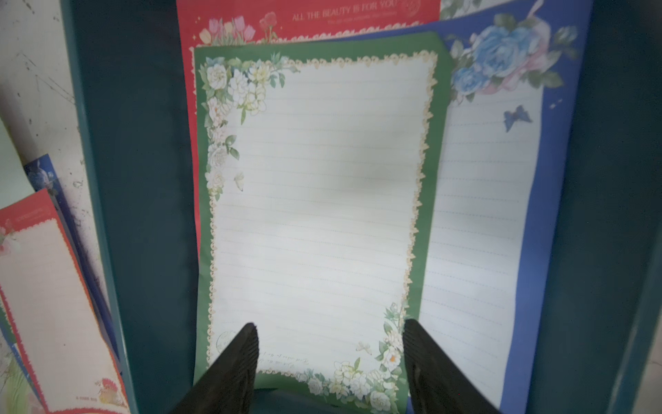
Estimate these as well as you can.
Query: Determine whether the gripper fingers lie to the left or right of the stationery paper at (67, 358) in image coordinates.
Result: right
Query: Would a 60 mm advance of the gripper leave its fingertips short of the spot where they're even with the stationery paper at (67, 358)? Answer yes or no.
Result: yes
